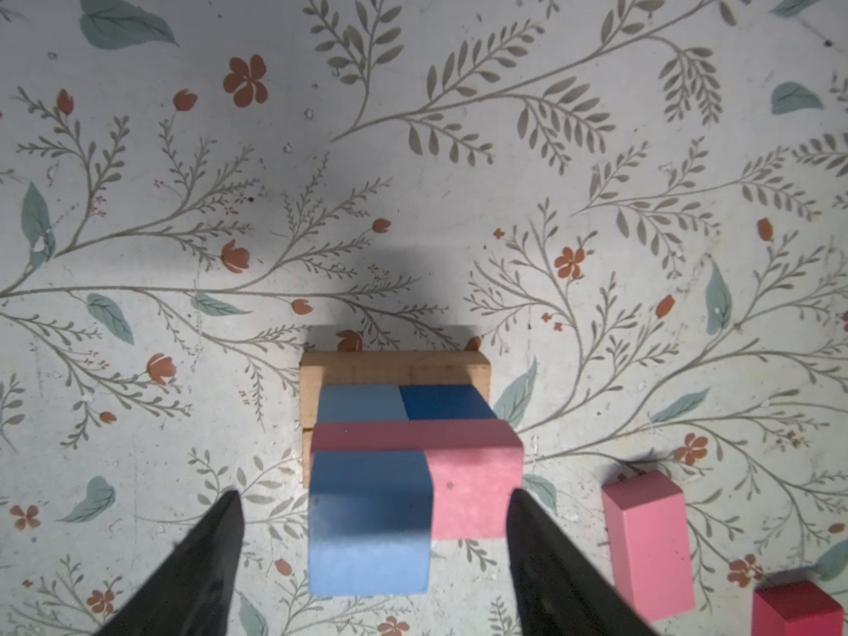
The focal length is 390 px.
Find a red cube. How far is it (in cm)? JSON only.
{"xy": [792, 611], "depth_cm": 18.9}
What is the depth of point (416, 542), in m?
0.093
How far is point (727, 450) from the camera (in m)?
0.183
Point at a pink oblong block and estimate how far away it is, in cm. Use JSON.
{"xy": [474, 451], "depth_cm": 10.7}
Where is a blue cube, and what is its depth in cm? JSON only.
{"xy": [371, 491], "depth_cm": 9.1}
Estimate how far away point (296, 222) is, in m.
0.152
